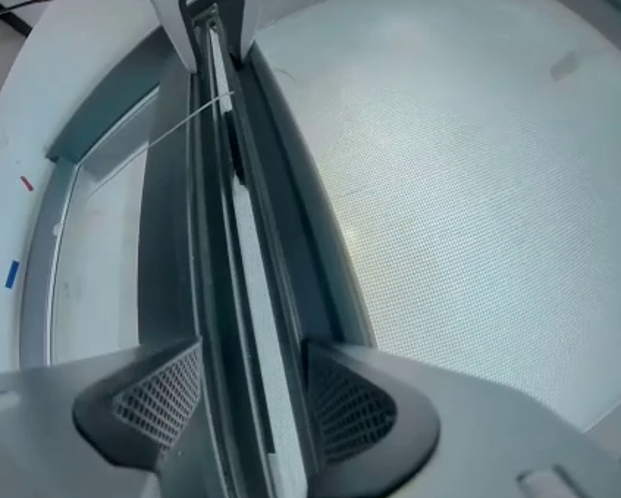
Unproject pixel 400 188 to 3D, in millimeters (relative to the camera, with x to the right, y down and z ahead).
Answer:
(86, -55, 207)

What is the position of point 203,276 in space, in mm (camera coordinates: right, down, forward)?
(-75, 21, 145)

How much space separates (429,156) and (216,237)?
213 mm

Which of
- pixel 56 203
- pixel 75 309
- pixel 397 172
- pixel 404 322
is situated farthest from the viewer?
pixel 56 203

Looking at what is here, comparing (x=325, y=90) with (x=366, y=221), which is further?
(x=325, y=90)

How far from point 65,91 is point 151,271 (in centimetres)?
69.8

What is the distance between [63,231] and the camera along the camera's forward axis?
38.4cm

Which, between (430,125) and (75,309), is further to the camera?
(75,309)

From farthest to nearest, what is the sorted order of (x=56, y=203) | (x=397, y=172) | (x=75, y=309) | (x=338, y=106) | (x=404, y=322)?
1. (x=56, y=203)
2. (x=75, y=309)
3. (x=338, y=106)
4. (x=397, y=172)
5. (x=404, y=322)

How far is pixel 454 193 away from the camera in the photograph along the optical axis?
0.638 feet

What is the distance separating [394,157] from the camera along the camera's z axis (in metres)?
0.215

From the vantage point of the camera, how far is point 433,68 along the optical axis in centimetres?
22.3

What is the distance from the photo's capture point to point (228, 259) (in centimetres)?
14.9

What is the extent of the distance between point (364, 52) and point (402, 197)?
0.233 meters

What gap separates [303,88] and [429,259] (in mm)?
262

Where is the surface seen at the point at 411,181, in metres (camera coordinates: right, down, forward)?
(0.098, -0.062, 0.206)

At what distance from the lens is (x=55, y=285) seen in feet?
1.135

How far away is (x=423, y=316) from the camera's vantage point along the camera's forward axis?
18.1 centimetres

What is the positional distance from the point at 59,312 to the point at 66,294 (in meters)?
0.069

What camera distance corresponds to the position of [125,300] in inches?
10.95

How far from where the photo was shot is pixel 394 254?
0.646 feet

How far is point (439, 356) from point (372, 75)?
1.028 ft

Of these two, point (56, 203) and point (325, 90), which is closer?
point (325, 90)
